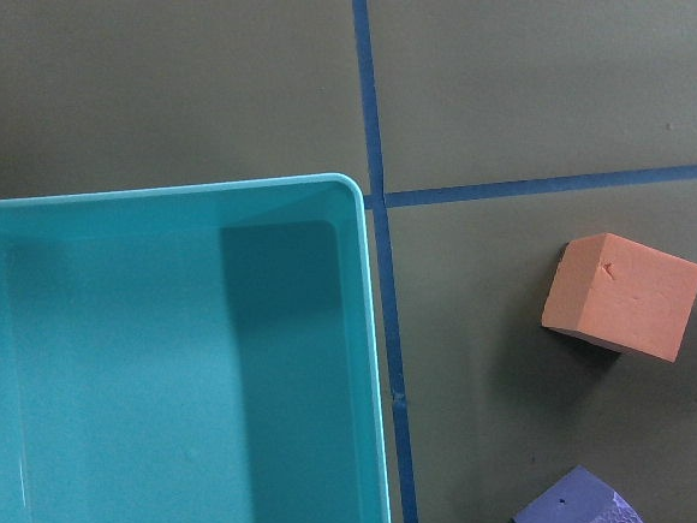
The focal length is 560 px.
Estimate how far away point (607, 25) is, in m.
0.387
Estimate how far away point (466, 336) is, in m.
0.386
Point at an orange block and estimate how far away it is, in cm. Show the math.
Position in the image: (621, 295)
Opposite edges: (605, 347), (639, 244)
Size in pixels = sqrt((639 - 605)^2 + (347 - 244)^2) = 108 px
True size ≈ 6.4 cm
Distance from the camera = focal length * true size / size in pixels = 560 * 6.4 / 108 = 33.2 cm
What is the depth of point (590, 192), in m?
0.388
